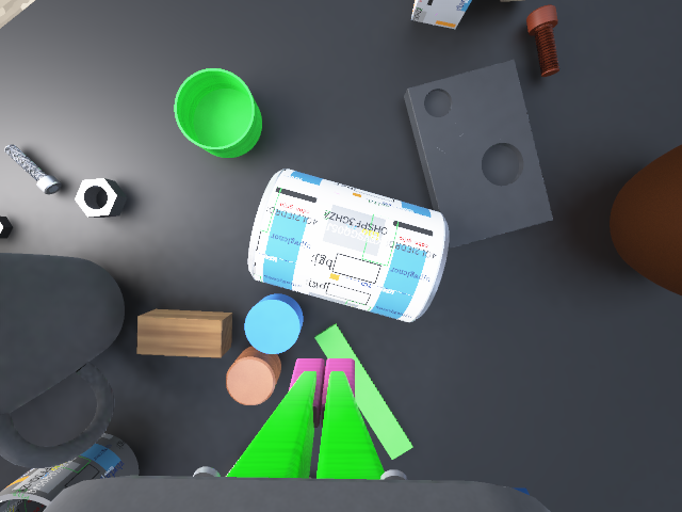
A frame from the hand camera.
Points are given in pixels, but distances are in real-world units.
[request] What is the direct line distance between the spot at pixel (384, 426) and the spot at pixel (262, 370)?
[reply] Around 105 mm
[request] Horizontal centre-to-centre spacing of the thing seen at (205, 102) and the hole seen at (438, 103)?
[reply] Around 152 mm
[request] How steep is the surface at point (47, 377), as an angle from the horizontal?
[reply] Around 87°
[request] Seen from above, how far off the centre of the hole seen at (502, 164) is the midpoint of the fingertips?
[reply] Around 156 mm
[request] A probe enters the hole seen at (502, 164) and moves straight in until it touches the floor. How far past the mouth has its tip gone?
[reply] Around 7 mm
